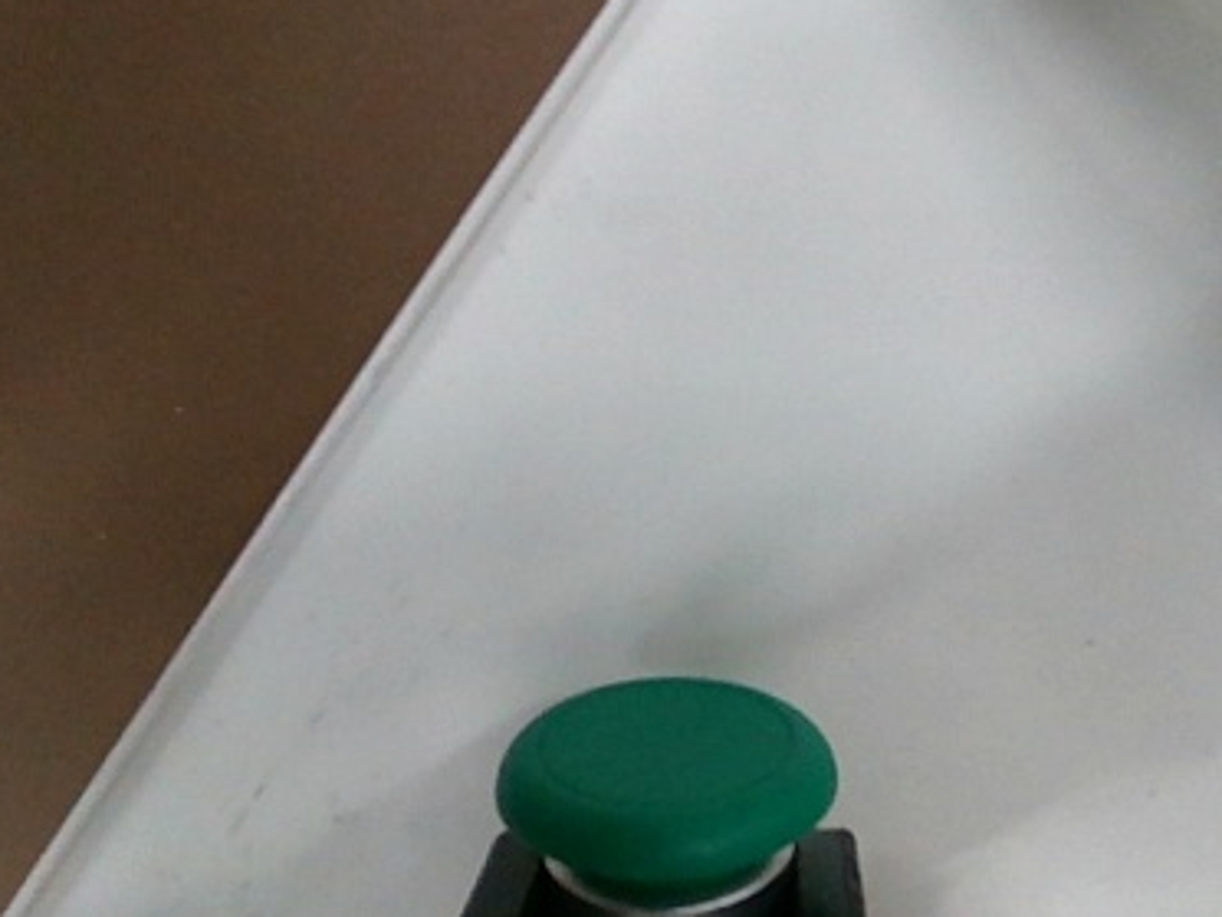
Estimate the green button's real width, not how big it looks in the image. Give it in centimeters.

4

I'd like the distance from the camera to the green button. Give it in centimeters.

13

